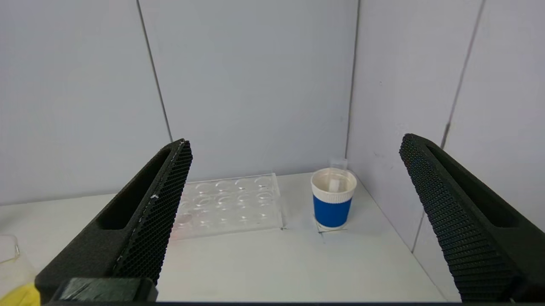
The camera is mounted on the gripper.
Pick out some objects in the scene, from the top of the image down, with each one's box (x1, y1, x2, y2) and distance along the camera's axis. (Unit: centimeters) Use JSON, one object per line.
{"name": "blue and white cup", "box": [311, 168, 357, 230], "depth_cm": 48.0}
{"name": "clear plastic tray", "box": [171, 173, 282, 240], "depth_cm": 54.6}

